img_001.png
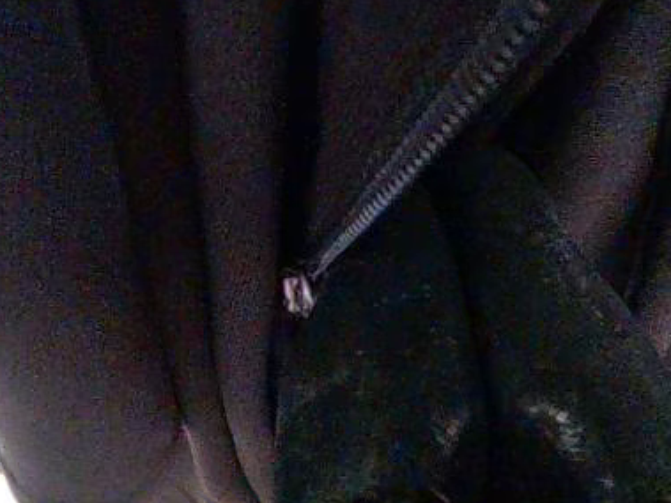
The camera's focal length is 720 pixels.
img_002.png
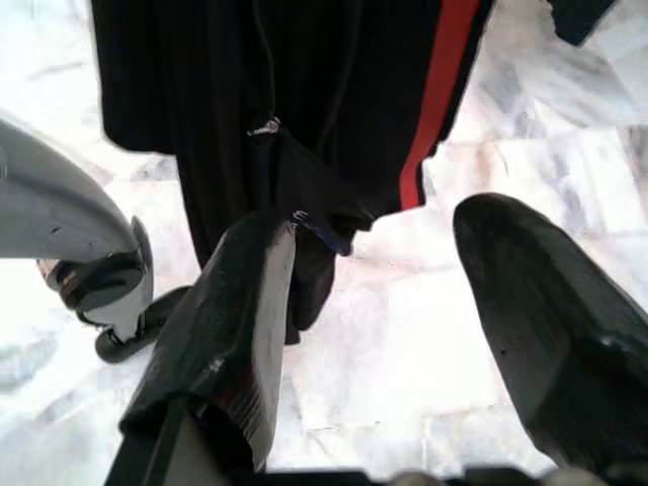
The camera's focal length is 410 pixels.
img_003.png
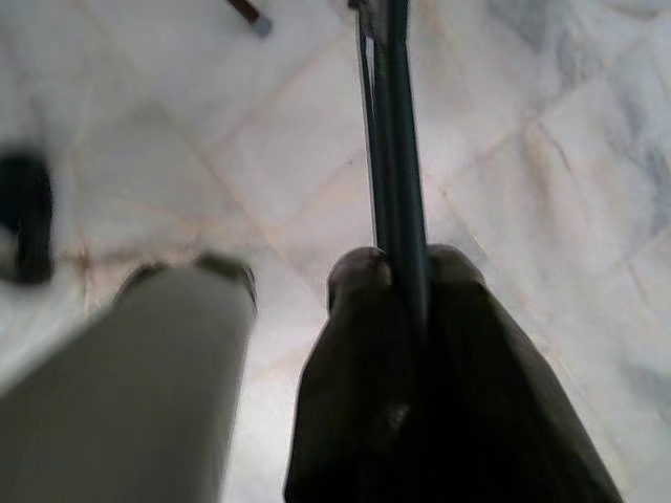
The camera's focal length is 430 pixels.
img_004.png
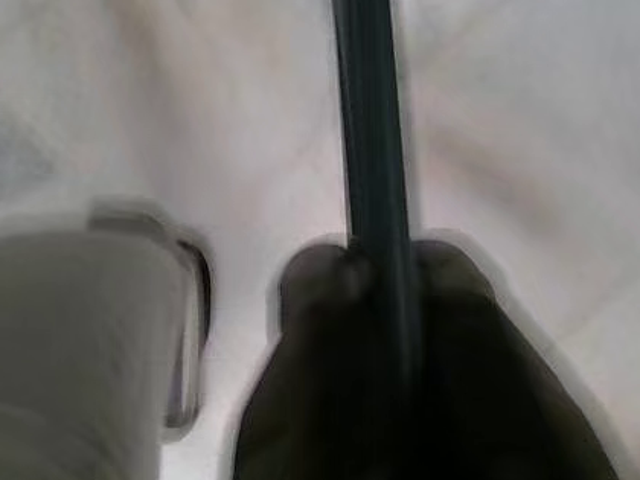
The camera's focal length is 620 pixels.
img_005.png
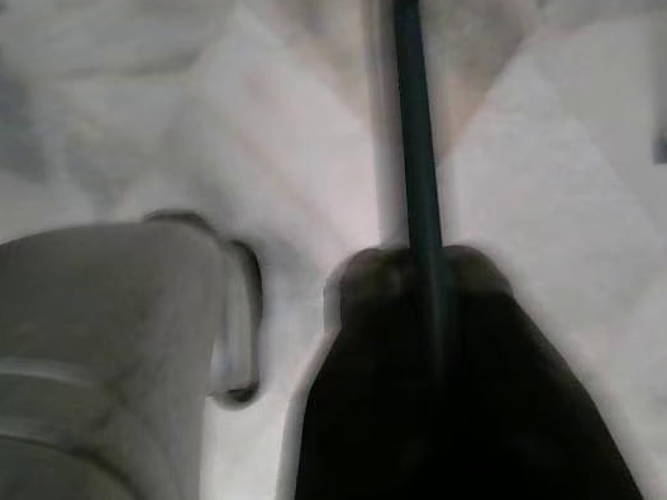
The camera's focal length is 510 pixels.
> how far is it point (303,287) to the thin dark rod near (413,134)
roughly 540 millimetres
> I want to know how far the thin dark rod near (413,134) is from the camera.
roughly 79 millimetres
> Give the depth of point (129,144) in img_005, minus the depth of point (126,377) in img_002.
-103 millimetres
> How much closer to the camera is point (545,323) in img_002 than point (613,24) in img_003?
621 millimetres
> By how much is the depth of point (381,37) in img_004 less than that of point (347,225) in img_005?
524 millimetres
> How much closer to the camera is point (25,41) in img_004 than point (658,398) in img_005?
89 millimetres
